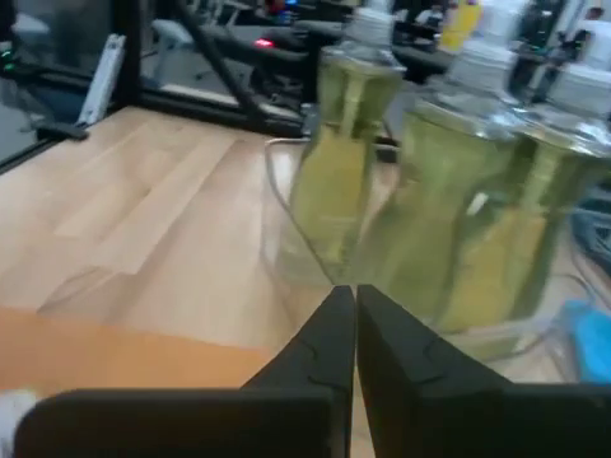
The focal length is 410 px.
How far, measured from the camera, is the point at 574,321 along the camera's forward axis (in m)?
0.389

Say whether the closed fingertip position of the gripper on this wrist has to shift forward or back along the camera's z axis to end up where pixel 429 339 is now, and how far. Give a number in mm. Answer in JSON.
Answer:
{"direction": "back", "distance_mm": 36}

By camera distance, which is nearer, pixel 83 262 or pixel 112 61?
pixel 83 262

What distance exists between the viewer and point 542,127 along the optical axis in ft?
0.720

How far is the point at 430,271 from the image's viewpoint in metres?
0.244

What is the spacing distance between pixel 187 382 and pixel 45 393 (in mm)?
87

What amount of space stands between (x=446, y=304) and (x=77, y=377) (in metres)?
0.234

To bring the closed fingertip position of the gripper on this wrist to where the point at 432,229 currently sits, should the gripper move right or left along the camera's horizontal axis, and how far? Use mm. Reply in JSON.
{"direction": "right", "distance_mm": 59}

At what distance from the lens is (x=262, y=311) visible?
0.344 meters

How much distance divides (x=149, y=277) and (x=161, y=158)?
25.2cm

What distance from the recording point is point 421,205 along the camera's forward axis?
0.754ft

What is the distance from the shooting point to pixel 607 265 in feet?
1.751

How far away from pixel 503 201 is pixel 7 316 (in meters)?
0.341

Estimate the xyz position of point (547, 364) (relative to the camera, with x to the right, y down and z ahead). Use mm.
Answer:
(213, 119, 352)

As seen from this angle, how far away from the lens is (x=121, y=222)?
41.3 centimetres

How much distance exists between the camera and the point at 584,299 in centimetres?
45.3

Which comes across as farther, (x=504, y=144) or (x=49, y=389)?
(x=49, y=389)

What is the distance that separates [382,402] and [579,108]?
0.215m

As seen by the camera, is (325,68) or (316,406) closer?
(316,406)

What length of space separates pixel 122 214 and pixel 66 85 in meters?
0.415

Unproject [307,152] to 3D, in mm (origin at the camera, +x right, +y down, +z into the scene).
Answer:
(2, -64, 346)

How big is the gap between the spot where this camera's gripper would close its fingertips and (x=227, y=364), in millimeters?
147

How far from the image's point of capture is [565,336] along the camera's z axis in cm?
38.7

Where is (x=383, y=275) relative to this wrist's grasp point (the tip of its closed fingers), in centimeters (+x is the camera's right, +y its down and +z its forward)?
(3.5, 1.0, 14.7)

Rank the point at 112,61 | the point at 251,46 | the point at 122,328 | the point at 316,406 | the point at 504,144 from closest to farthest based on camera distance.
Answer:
the point at 316,406, the point at 504,144, the point at 122,328, the point at 112,61, the point at 251,46

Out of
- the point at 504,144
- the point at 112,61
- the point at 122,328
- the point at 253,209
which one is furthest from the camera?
the point at 112,61

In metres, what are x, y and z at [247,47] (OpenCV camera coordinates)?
(-0.150, -0.472, 1.080)
